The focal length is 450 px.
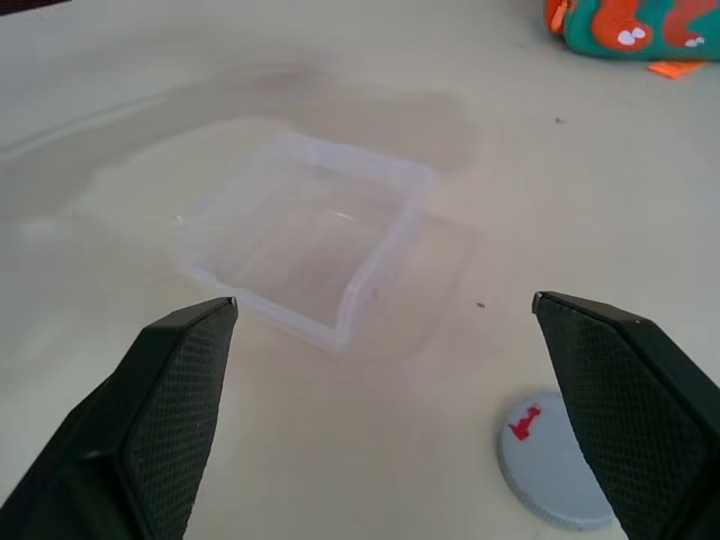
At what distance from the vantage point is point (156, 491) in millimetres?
62

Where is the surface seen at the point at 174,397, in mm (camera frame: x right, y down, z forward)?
(-28, 21, 68)

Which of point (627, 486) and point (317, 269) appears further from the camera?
point (317, 269)

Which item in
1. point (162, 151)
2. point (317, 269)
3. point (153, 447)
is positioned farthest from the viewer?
point (162, 151)

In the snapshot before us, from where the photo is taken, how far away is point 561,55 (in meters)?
0.455

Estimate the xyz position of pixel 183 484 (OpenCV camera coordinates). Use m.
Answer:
(-0.027, 0.035, 0.070)

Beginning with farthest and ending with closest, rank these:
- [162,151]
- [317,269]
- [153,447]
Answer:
[162,151] > [317,269] > [153,447]

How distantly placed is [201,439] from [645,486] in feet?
0.237

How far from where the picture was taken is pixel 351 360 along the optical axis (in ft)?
0.710

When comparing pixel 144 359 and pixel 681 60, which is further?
pixel 681 60

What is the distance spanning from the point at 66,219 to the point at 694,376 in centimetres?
35.0

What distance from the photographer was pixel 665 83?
0.410 metres

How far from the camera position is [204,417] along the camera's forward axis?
0.263 ft

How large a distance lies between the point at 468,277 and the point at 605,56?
1.106 feet

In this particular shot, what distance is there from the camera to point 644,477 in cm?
6.6

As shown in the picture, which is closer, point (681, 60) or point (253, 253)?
point (253, 253)

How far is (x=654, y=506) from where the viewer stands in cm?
6.4

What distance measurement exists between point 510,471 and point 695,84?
424 millimetres

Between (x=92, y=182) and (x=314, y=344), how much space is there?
0.233 m

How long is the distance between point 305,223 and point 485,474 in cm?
18.2

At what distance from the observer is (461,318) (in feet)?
0.769

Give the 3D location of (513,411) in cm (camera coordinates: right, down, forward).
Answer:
(7.0, 6.4, 19.3)

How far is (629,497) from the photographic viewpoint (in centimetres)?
6.9
